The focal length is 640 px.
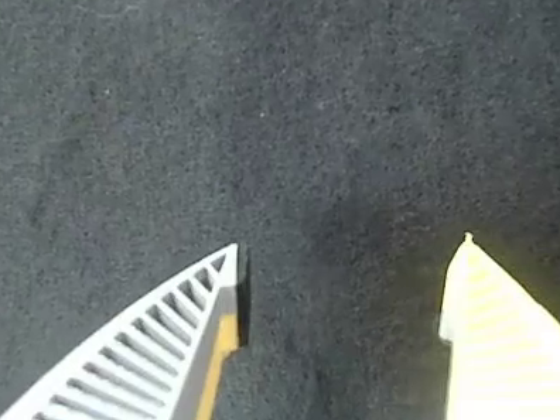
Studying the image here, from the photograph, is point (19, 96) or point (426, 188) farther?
point (19, 96)

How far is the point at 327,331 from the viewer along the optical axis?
14.2cm

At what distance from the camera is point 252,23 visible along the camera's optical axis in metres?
0.14

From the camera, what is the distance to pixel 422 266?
0.441 feet

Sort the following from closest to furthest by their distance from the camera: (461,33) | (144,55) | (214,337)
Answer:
(214,337) → (461,33) → (144,55)

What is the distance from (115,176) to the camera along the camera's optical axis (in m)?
0.16

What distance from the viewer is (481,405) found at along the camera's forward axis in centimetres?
8.4

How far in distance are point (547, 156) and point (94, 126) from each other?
0.10 m

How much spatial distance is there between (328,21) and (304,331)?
68 mm

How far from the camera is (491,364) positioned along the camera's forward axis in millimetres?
91

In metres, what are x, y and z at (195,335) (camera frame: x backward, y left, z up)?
(-0.103, 0.013, -0.020)

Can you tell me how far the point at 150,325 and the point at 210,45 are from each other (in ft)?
0.23

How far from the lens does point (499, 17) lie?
12.7 centimetres

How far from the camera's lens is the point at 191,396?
9.8 cm

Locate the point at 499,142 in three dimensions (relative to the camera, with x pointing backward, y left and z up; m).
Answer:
(-0.128, -0.044, 0.014)

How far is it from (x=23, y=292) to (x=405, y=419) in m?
0.10

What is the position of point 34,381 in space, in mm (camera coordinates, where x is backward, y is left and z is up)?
(-168, 63, -43)

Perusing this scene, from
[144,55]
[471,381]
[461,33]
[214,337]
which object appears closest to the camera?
[471,381]

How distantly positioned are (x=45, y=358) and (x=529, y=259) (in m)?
0.12

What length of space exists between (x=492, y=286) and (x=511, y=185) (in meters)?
0.03

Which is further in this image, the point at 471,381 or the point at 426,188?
the point at 426,188

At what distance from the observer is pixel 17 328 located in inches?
6.65
